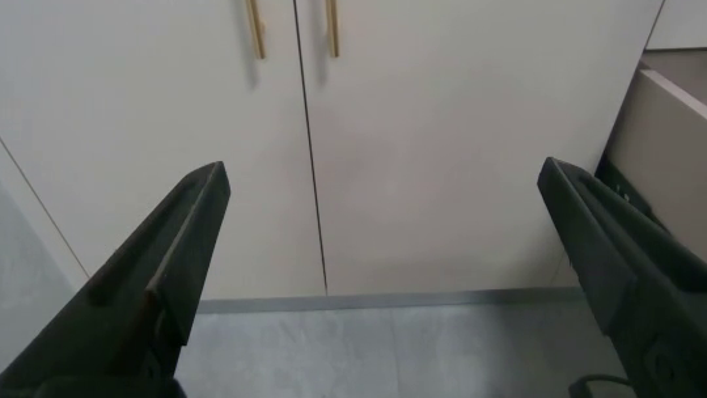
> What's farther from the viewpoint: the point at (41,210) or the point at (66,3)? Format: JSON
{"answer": "point at (41,210)"}
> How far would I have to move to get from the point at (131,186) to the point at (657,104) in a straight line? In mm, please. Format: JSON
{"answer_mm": 665}
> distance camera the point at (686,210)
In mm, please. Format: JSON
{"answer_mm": 453}
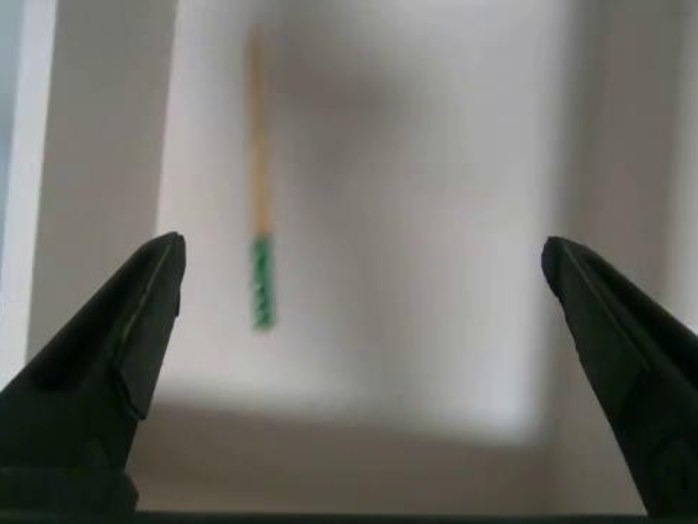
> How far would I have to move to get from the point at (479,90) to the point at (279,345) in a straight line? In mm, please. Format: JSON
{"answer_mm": 246}
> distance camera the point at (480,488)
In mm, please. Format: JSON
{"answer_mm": 368}
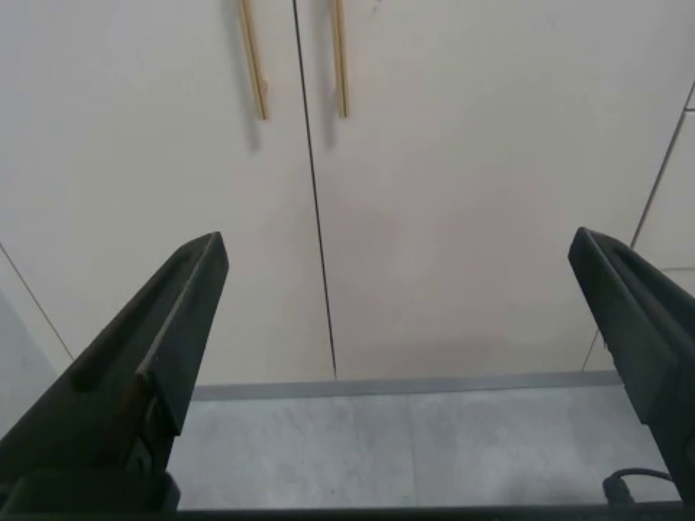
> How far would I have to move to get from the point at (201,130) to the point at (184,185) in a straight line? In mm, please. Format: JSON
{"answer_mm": 70}
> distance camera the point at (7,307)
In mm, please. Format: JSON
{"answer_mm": 621}
